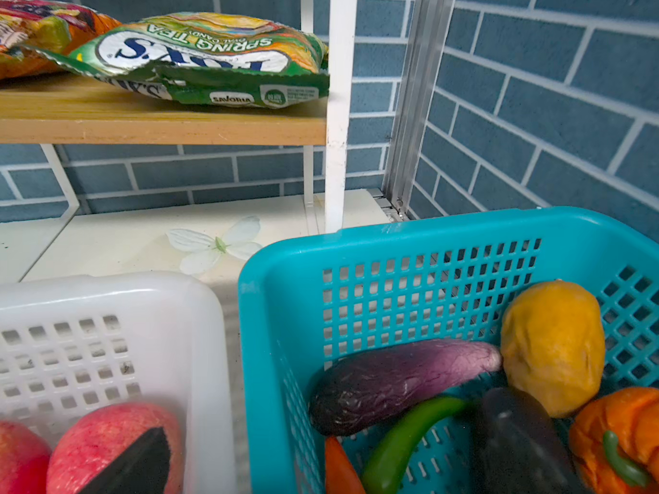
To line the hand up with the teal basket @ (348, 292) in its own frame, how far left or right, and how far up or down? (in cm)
2.0 cm right and 2.9 cm down.
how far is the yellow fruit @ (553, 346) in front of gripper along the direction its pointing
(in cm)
Roughly 9.2 cm.
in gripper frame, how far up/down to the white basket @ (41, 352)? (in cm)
2.4 cm down.
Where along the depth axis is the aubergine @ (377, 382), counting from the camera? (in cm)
Roughly 19.9 cm.
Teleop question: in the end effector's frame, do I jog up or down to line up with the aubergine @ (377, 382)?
Down.
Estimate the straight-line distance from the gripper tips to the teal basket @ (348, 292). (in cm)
Roughly 12.1 cm.
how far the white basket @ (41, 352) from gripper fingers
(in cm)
Roughly 15.0 cm.
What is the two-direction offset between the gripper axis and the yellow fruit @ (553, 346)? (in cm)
14.5 cm right and 5.0 cm down.
